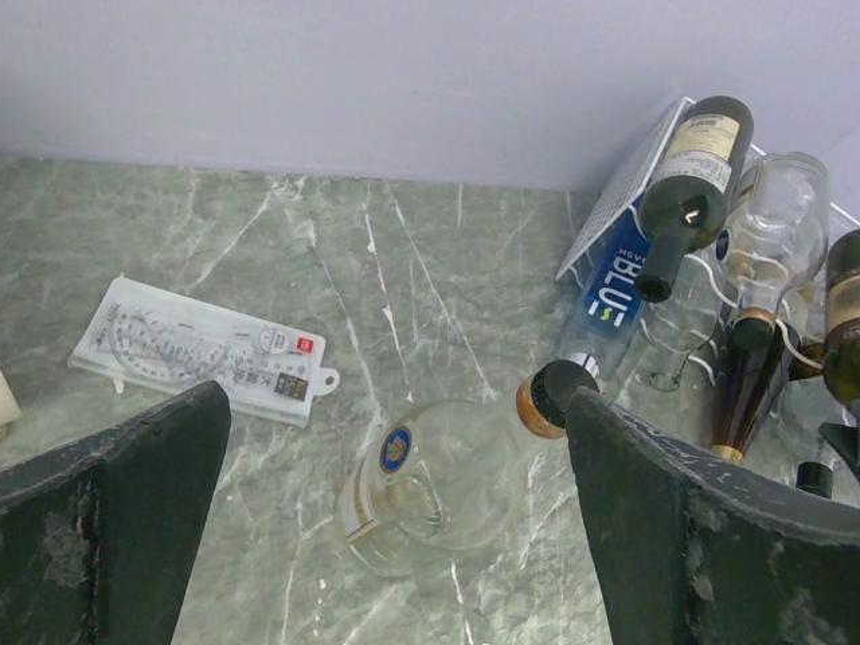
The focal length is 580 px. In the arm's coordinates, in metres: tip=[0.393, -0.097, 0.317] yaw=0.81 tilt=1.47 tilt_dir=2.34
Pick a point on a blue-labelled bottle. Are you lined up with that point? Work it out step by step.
Blue-labelled bottle: at (599, 325)
Spot straight below the gripper: (252, 583)
Offset right in the picture ≈ 0.259 m
Offset up in the picture ≈ 0.219 m
Picture right, in the arm's axes = (cos(yaw), sin(yaw)) = (cos(0.81), sin(0.81)) = (0.689, 0.724)
Picture up, in the arm's axes = (-sin(yaw), cos(yaw)) = (-0.724, 0.689)
Move = offset right · picture right + offset up · picture up = 0.259 · (0.689, 0.724) + 0.219 · (-0.724, 0.689) = (0.020, 0.338) m
Target = tip + move = (0.393, -0.097) + (0.020, 0.338) = (0.413, 0.241) m
Length of the move = √(0.020² + 0.338²) = 0.339 m
Lined up (within 0.02 m)? 0.339 ≥ 0.02, so no
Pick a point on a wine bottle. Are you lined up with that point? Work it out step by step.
Wine bottle: at (683, 211)
Spot straight below the gripper: (252, 583)
Offset right in the picture ≈ 0.296 m
Offset up in the picture ≈ 0.291 m
Picture right, in the arm's axes = (cos(yaw), sin(yaw)) = (cos(0.81), sin(0.81)) = (0.689, 0.724)
Picture up, in the arm's axes = (-sin(yaw), cos(yaw)) = (-0.724, 0.689)
Move = offset right · picture right + offset up · picture up = 0.296 · (0.689, 0.724) + 0.291 · (-0.724, 0.689) = (-0.007, 0.415) m
Target = tip + move = (0.393, -0.097) + (-0.007, 0.415) = (0.386, 0.318) m
Length of the move = √((-0.007)² + 0.415²) = 0.415 m
Lined up (within 0.02 m)? 0.415 ≥ 0.02, so no
